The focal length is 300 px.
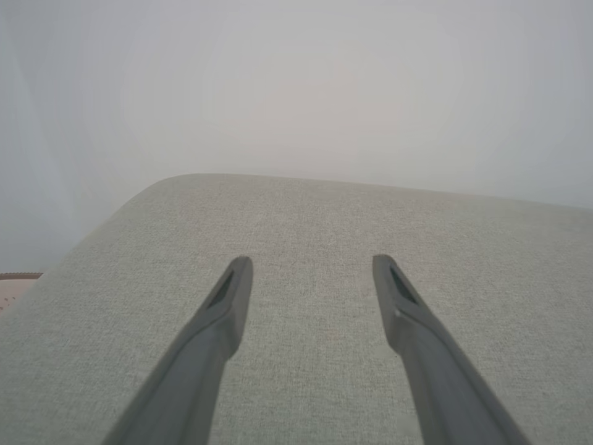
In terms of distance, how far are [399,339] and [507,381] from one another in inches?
7.99

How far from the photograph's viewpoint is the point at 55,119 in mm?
664

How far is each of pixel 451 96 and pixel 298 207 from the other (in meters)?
0.410

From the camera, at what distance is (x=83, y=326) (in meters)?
0.252

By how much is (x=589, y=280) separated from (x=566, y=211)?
0.607 ft

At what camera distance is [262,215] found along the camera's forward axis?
0.383 m

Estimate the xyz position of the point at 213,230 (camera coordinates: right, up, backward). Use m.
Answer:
(-0.095, -0.009, -0.356)

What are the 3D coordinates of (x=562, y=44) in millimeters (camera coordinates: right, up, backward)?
(488, 329, -495)

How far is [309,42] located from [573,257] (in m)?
0.518

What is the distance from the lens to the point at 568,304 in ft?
0.854

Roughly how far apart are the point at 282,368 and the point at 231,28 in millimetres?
563

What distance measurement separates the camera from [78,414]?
20.0cm

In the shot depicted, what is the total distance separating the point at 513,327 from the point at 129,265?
357 mm

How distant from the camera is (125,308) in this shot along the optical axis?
26.5 centimetres

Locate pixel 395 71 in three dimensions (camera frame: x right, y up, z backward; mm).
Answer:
(185, 285, -549)

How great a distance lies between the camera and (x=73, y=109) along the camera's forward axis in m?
0.648

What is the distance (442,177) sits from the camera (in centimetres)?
65.4

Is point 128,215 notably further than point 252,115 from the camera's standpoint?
No

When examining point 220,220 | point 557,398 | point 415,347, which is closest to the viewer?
point 415,347

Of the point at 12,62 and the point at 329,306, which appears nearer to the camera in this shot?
the point at 329,306

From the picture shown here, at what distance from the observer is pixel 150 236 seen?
351 mm

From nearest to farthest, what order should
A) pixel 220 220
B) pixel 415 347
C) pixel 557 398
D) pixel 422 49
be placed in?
pixel 415 347 < pixel 557 398 < pixel 220 220 < pixel 422 49

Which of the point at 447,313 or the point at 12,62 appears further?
the point at 12,62
